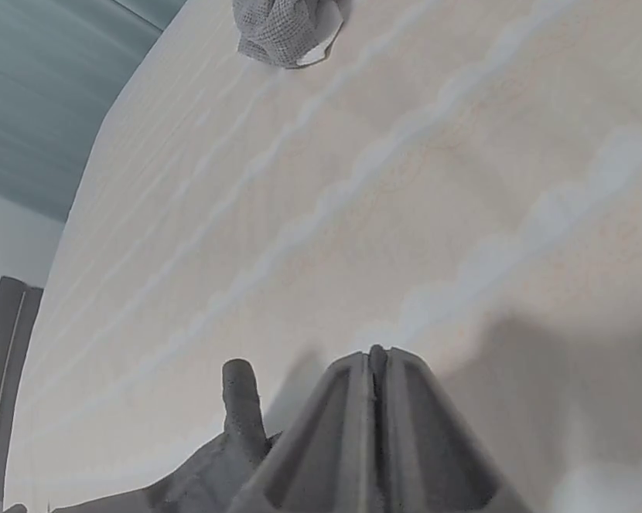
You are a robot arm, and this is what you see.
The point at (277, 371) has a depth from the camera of 19.5 cm.
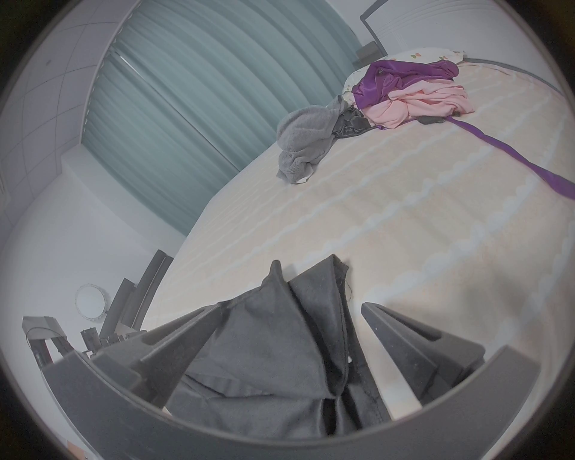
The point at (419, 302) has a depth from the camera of 9.0 cm.
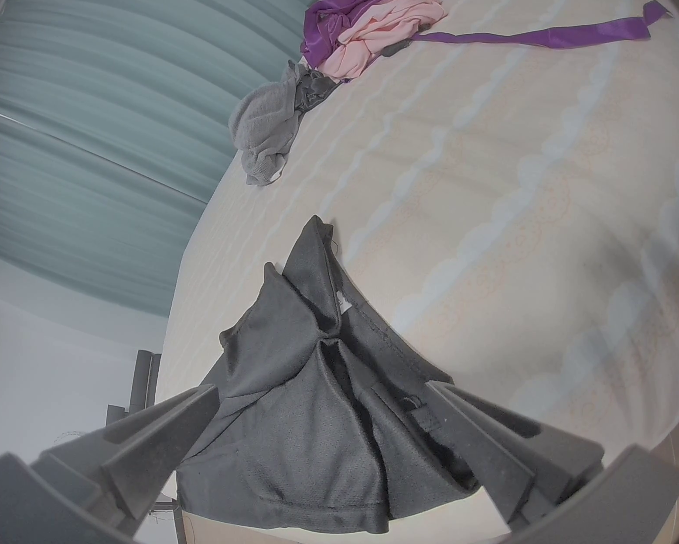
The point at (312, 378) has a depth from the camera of 14.4 cm.
